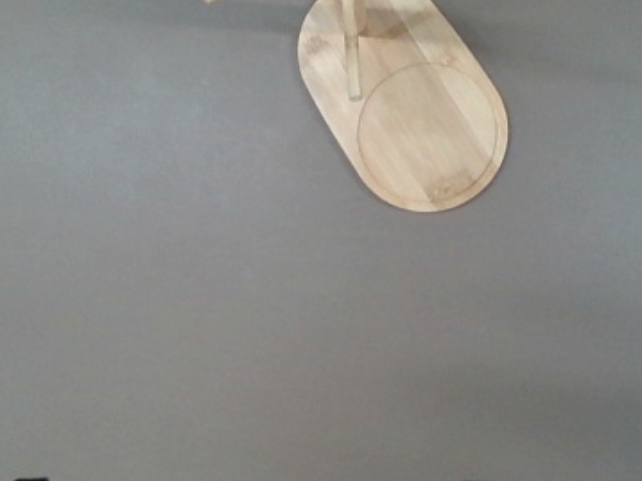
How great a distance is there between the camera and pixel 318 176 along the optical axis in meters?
0.627

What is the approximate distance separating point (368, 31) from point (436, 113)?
9.3 centimetres

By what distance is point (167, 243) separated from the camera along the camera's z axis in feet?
2.093

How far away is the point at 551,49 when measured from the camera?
609 mm

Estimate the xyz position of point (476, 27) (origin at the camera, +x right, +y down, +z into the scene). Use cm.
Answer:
(13.4, -18.4, 61.2)

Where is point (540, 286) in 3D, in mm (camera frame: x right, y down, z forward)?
(194, 41, 619)

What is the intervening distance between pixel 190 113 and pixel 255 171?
0.079 m

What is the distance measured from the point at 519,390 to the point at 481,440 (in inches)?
2.25

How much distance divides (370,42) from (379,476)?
39.0 centimetres

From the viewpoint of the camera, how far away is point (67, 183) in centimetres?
64.1

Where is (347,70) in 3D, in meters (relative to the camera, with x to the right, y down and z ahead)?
(0.022, -0.146, 0.605)

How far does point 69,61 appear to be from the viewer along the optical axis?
0.636m

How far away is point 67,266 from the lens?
25.38 inches

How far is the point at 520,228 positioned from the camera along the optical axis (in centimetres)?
61.8

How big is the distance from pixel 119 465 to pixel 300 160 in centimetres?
33.6

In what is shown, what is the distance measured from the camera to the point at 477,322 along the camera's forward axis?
2.048 feet

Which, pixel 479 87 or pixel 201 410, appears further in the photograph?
pixel 201 410

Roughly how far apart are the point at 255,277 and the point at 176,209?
9.6 centimetres

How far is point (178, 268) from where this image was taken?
638 millimetres
